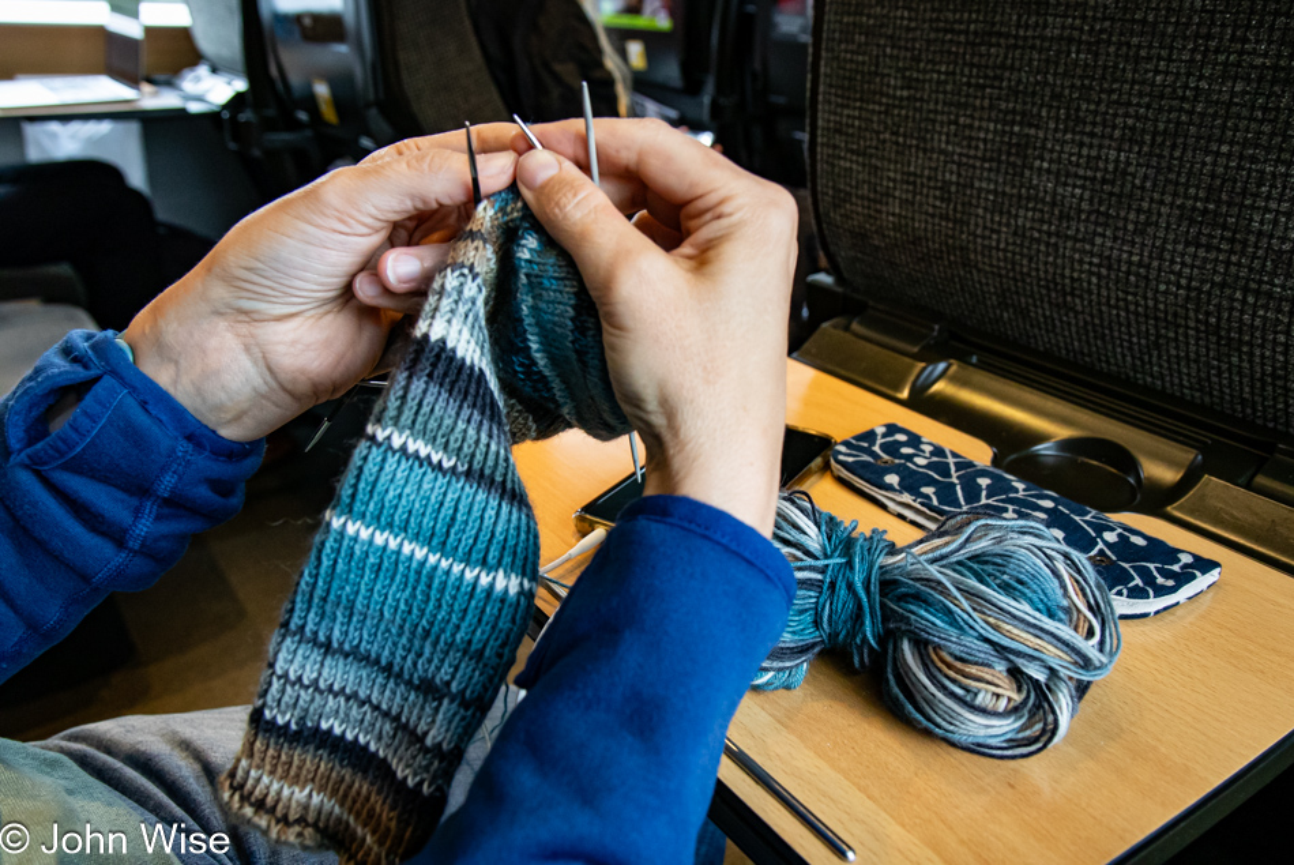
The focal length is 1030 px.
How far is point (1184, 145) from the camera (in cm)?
46.2
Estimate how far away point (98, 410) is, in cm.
43.6
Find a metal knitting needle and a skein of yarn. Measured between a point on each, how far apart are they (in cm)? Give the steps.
Metal knitting needle: pixel (597, 183), depth ≈ 40.2 cm
Skein of yarn: pixel (950, 623), depth ≈ 38.0 cm
Difference in the image plane ≈ 21.2 cm
Depth difference = 40.2 − 38.0 = 2.2 cm
Straight-line distance = √(difference in the image plane² + depth difference²) = √(21.2² + 2.2²) = 21.3 cm
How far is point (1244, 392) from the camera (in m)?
0.488
